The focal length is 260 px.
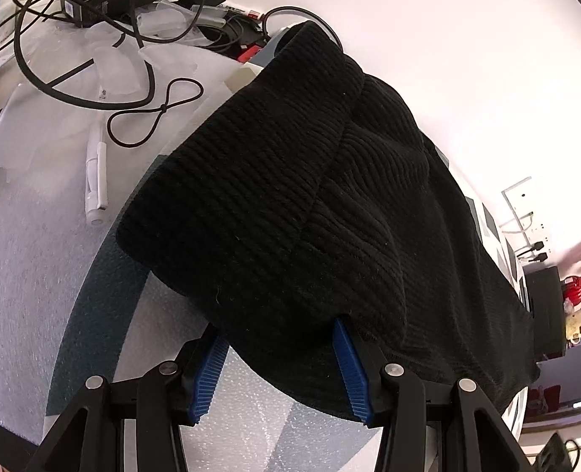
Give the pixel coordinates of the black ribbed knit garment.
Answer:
(280, 219)

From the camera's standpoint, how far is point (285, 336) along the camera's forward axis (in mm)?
97

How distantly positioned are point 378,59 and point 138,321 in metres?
0.409

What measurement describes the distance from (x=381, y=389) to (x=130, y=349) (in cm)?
10.3

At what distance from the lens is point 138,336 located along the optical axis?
0.314 feet

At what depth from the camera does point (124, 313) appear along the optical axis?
9.6 centimetres

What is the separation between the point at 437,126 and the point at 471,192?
16.5cm

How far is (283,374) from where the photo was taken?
0.332 ft

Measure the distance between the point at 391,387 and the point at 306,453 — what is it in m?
0.096

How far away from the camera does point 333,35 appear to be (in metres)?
0.282

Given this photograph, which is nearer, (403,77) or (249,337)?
(249,337)

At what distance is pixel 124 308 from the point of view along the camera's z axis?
0.097m

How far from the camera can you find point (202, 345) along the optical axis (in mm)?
82

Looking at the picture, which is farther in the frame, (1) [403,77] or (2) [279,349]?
(1) [403,77]

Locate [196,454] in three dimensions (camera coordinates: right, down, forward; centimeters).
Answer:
(-4.3, 10.3, 8.4)

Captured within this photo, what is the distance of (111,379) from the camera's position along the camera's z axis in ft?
0.263

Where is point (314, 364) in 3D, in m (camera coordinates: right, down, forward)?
(0.011, 0.056, 0.104)

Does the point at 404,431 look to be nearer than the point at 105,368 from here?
Yes
